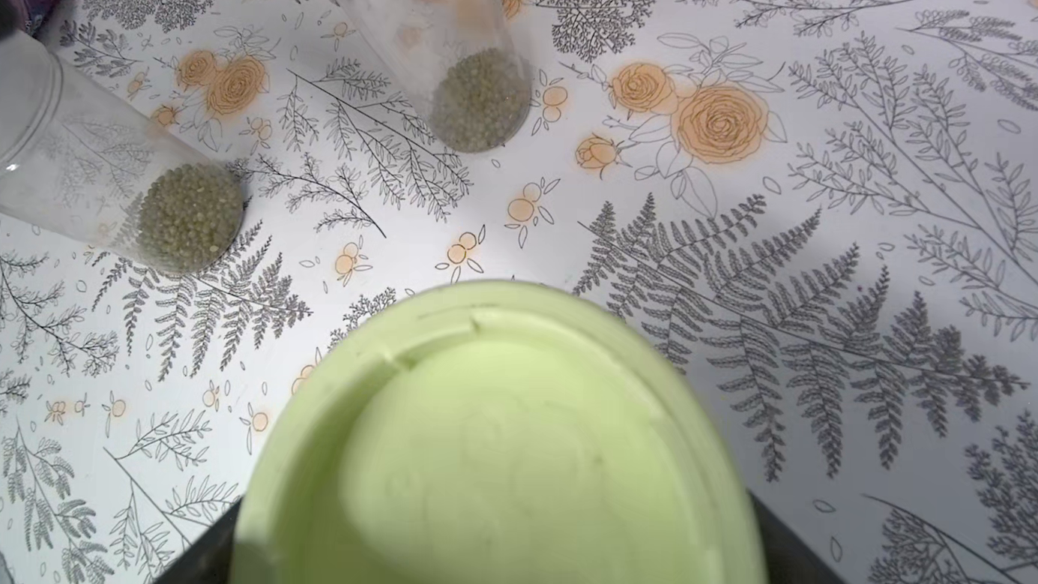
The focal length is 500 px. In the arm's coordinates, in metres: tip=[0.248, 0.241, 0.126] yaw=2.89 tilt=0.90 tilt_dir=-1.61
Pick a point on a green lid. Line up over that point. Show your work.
Green lid: pixel (494, 477)
Where the gripper would land: (491, 517)
Gap right in the picture ~ 0.007 m
Gap up in the picture ~ 0.007 m
Picture right, in the arm's axes = (cos(yaw), sin(yaw)) = (cos(2.89), sin(2.89)) = (-0.969, 0.249)
Picture up, in the arm's axes = (-sin(yaw), cos(yaw)) = (-0.249, -0.969)
Move = gap right * picture right + gap up * picture up = 0.007 * (-0.969, 0.249) + 0.007 * (-0.249, -0.969) = (-0.009, -0.005) m
New position = tip + move = (0.248, 0.241) + (-0.009, -0.005) = (0.239, 0.236) m
Distance to move = sqrt((-0.009)**2 + (-0.005)**2) = 0.010 m
Already lined up (within 0.02 m)? 0.010 < 0.02, so yes
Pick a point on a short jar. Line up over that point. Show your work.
Short jar: pixel (73, 151)
Where the gripper would land: (491, 517)
Gap right in the picture ~ -0.182 m
Gap up in the picture ~ 0.116 m
Picture right, in the arm's axes = (cos(yaw), sin(yaw)) = (cos(2.89), sin(2.89)) = (-0.969, 0.249)
Picture up, in the arm's axes = (-sin(yaw), cos(yaw)) = (-0.249, -0.969)
Move = gap right * picture right + gap up * picture up = -0.182 * (-0.969, 0.249) + 0.116 * (-0.249, -0.969) = (0.147, -0.158) m
New position = tip + move = (0.248, 0.241) + (0.147, -0.158) = (0.395, 0.083) m
Distance to move = sqrt(0.147**2 + (-0.158)**2) = 0.216 m
Already lined up (within 0.02 m)? 0.216 >= 0.02, so no
